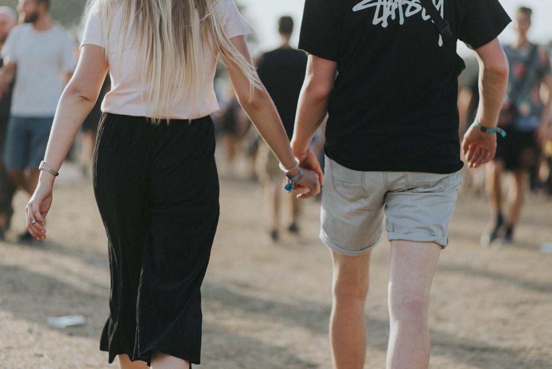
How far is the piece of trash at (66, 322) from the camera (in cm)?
810.2
